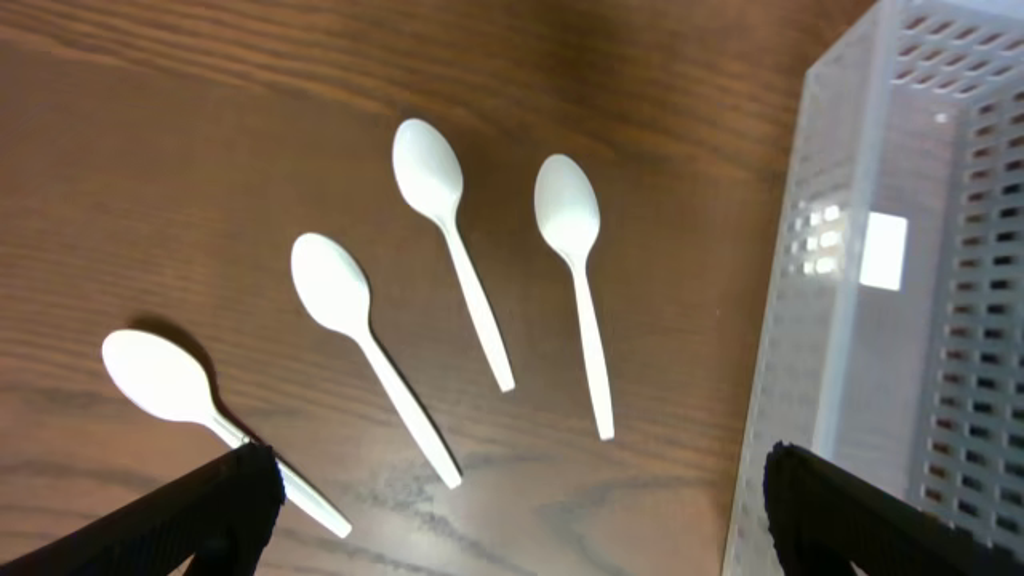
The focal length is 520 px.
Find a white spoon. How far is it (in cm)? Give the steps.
Location: (332, 287)
Edges: (301, 235), (451, 486)
Apparent size = √((451 - 301)² + (486 - 235)²) = 292 px
True size ≈ 17.0 cm
Depth = focal length · true size / apparent size = 520 · 17.0 / 292 = 30.3 cm
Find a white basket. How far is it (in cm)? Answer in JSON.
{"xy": [890, 373], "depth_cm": 31.2}
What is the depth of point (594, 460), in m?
0.305
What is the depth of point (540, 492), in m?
0.302
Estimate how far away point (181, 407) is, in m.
0.288
